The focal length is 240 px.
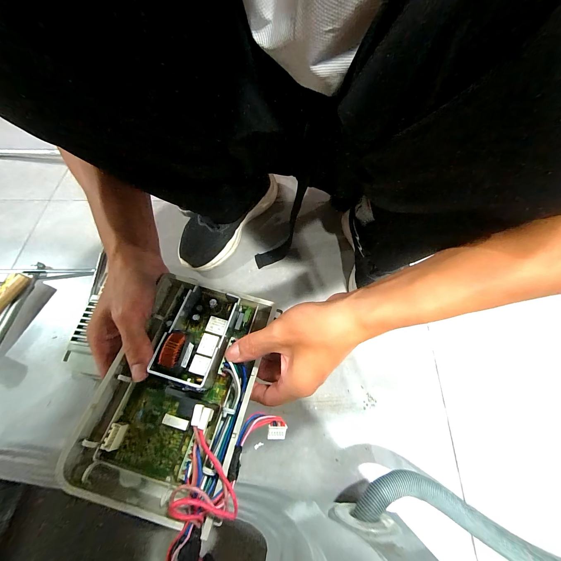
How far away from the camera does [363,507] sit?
27.0 centimetres

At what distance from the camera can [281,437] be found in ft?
0.715

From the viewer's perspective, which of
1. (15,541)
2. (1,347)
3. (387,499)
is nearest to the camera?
(387,499)

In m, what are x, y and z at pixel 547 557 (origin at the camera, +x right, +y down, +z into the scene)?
(0.305, 0.317, 0.277)

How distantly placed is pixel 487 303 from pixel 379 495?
0.848 feet

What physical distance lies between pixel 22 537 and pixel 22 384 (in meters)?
0.200

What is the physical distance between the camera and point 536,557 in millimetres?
274

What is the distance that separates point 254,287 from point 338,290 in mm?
156

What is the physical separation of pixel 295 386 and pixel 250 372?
0.159ft

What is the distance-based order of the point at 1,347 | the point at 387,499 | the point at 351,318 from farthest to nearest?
the point at 1,347 → the point at 387,499 → the point at 351,318

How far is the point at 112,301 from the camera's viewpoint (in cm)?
20.8

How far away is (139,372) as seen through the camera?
21.0 cm

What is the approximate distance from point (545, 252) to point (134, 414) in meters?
0.317

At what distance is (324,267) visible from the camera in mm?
467

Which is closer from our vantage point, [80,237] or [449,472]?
[449,472]

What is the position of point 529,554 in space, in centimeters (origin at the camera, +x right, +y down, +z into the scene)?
(28.3, 31.1, 27.5)

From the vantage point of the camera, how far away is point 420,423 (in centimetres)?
35.0

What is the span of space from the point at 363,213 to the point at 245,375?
0.964 ft

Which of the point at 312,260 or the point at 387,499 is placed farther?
the point at 312,260

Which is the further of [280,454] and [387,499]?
[280,454]

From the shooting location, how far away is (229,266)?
0.476 metres

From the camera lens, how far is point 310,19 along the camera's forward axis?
0.528 ft

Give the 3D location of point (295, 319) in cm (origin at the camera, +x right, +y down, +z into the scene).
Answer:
(1.1, 2.9, 18.4)
